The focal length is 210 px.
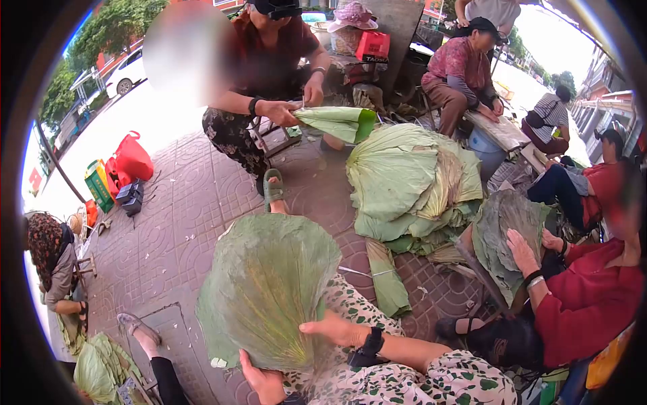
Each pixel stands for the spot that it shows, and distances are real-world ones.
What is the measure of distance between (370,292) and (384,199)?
1.207 feet

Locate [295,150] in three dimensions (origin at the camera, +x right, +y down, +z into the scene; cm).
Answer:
(-25.8, -37.2, 119.4)

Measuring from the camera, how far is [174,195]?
38.72 inches

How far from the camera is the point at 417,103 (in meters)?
1.421

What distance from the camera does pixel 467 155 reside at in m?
0.836

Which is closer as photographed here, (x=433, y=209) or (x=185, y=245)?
(x=433, y=209)

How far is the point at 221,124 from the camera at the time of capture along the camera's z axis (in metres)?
0.614

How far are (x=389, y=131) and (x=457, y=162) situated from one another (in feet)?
1.156

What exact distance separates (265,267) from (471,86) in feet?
4.658

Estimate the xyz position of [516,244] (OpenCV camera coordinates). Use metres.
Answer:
(0.600, 0.110, 0.503)

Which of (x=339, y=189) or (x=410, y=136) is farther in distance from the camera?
(x=339, y=189)

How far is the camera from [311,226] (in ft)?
1.502

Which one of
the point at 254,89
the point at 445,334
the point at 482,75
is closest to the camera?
the point at 445,334

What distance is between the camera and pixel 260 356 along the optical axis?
32.1 cm

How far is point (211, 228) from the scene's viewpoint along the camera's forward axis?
2.841 ft

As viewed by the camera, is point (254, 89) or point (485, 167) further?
point (485, 167)

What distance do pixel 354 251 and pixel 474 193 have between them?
58.9 centimetres

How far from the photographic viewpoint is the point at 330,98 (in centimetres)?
88.9

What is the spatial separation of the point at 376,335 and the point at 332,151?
1044 millimetres

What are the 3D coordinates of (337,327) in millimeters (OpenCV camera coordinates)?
(-3, 221, 355)

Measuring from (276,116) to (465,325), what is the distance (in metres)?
1.036

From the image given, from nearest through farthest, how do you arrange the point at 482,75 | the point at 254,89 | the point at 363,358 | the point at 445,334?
the point at 363,358 → the point at 445,334 → the point at 254,89 → the point at 482,75

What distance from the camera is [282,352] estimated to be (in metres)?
0.327
